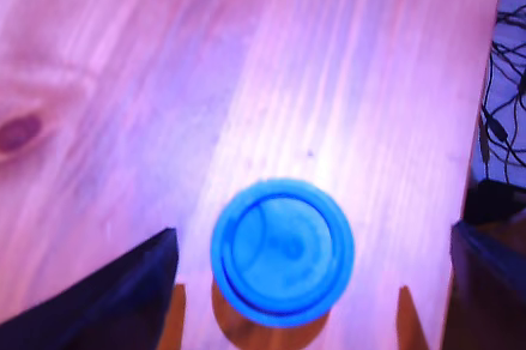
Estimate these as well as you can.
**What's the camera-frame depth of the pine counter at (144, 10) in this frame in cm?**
~19.9 centimetres

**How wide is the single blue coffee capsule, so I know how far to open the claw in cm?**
~3.6 centimetres

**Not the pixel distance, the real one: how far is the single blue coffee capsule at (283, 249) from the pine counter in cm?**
~10.9 centimetres

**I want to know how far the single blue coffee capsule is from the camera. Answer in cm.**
~13.6 centimetres

